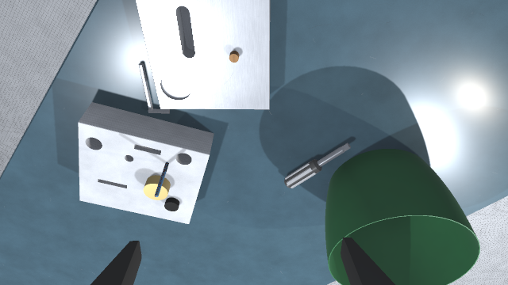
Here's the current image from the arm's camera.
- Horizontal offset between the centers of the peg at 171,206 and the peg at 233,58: 24.2 centimeters
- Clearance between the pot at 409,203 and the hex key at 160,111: 23.8 centimeters
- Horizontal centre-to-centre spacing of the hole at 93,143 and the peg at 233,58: 21.4 centimeters
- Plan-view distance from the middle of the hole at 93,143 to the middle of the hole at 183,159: 11.2 centimeters
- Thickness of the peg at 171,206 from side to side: 2.0 centimeters
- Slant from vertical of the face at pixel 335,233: 1 deg
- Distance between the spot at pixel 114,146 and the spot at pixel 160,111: 7.1 centimeters
